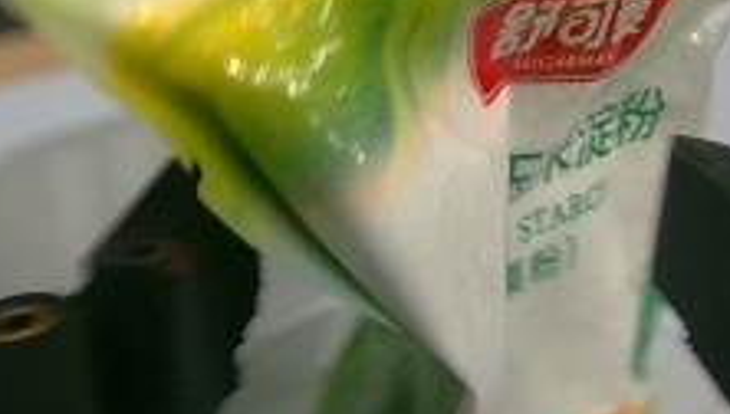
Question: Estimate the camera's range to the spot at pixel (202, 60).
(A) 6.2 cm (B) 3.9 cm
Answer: A

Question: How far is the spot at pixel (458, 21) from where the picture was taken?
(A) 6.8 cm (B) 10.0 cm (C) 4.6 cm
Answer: A

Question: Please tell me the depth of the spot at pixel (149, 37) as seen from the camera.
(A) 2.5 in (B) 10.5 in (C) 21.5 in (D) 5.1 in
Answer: A

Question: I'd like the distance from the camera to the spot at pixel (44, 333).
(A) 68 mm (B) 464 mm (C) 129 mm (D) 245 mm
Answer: A

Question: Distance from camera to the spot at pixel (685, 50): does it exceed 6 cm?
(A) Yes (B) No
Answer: A

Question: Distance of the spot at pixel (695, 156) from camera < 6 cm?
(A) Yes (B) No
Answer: B

